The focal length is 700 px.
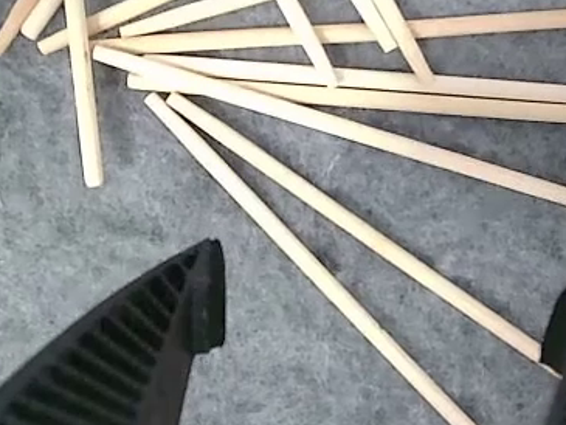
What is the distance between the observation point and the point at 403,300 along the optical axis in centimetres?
22.3

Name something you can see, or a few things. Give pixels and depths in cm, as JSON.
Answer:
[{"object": "scattered chopsticks", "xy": [389, 82], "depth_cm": 21.0}]

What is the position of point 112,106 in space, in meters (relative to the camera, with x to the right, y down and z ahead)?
(-0.052, -0.032, 0.212)

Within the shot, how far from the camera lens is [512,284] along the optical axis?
22.3 cm

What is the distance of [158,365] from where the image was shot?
0.342 feet

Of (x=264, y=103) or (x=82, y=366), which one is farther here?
(x=264, y=103)

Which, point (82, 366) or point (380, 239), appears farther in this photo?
point (380, 239)

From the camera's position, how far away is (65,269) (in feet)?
0.72

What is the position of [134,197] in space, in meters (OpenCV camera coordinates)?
(-0.046, -0.004, 0.216)

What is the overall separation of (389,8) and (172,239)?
0.314ft

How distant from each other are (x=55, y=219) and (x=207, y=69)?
6.6cm

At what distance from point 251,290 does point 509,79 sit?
10.2 centimetres

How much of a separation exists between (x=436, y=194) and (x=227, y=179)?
64 millimetres

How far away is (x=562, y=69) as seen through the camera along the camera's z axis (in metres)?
0.21

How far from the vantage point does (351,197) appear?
0.22 metres

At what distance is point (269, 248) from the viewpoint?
0.22 m

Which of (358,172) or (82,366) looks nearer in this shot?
(82,366)

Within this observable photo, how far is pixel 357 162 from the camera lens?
0.22m
